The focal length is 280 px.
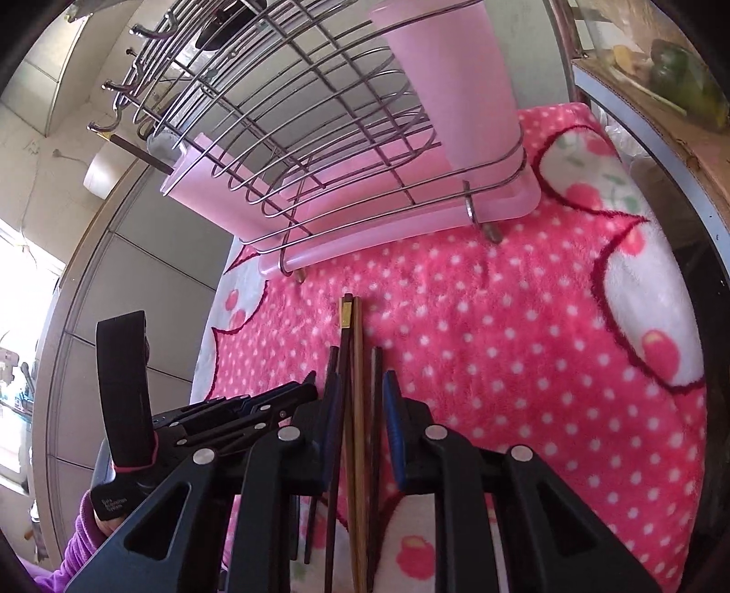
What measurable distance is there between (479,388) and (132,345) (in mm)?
195

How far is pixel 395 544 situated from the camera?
0.14 m

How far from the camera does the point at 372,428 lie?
18.1cm

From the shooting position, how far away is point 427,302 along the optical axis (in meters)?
0.20

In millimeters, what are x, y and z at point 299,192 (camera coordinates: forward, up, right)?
(284, 129, -70)

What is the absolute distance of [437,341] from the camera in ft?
0.61

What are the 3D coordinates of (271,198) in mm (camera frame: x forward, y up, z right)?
(244, 107, -88)

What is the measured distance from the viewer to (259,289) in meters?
0.33

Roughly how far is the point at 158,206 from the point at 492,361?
1119 millimetres

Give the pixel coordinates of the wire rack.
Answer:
(297, 114)

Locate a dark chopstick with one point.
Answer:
(137, 153)

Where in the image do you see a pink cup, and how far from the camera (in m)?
[452, 91], 0.105 m

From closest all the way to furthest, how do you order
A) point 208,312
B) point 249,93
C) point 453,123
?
point 453,123 < point 249,93 < point 208,312

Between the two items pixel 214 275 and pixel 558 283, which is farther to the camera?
pixel 214 275

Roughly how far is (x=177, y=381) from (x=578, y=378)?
1.00 metres

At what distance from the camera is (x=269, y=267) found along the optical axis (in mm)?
270

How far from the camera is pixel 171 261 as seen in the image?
32.25 inches

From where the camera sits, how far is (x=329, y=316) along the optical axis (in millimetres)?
245

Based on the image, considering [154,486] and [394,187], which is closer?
[154,486]

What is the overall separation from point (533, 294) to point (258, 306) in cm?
28.2
